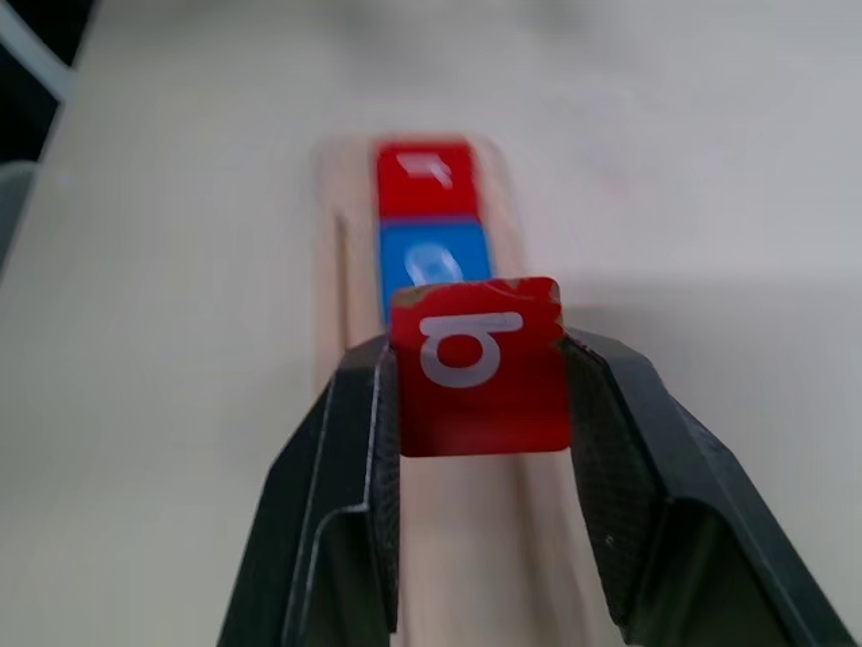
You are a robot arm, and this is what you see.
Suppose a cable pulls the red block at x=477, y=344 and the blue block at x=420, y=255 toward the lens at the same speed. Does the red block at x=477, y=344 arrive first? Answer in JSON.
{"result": "yes"}
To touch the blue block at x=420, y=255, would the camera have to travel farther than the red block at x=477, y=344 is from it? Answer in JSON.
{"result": "yes"}
